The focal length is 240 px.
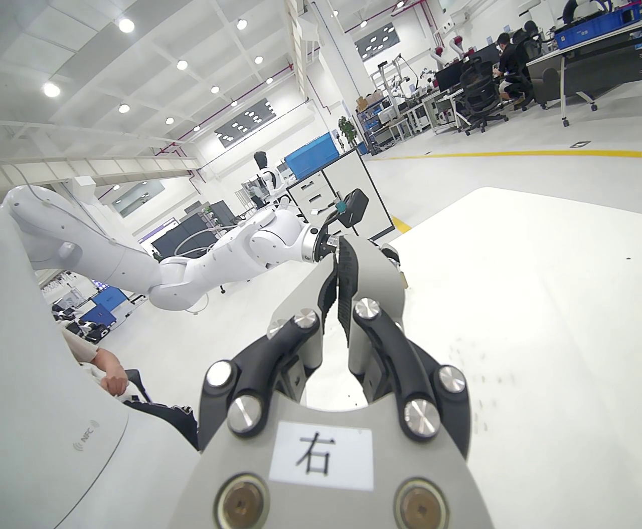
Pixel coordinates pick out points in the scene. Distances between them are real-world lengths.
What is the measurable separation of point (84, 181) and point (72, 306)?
7.547 ft

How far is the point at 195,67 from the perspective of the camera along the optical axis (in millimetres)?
3965

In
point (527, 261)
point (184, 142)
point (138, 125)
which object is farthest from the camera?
point (184, 142)

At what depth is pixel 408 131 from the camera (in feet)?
18.965

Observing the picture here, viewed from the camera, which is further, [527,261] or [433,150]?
[433,150]

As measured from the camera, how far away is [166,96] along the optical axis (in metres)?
4.196

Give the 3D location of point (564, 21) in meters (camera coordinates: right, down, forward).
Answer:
(2.714, -2.625, 2.344)

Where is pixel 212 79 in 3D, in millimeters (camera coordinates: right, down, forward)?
(-2240, -3447, 4587)

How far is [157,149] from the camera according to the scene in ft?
17.679

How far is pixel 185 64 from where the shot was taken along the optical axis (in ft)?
12.217

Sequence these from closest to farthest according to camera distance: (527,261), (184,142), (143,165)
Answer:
(527,261)
(143,165)
(184,142)

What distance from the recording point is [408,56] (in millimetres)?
5494

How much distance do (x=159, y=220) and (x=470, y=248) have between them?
675.2 centimetres

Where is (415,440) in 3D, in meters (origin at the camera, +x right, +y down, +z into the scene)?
(0.021, 0.043, 0.052)

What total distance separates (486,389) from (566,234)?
11.52 inches

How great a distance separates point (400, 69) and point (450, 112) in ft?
6.814

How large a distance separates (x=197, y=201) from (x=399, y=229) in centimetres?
526.1

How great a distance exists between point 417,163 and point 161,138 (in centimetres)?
554.7

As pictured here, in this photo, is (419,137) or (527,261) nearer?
(527,261)

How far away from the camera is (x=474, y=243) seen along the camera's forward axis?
47.2 centimetres

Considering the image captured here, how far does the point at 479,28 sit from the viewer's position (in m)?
4.061

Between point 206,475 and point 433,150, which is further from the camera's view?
point 433,150

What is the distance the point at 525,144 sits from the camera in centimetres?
248.0
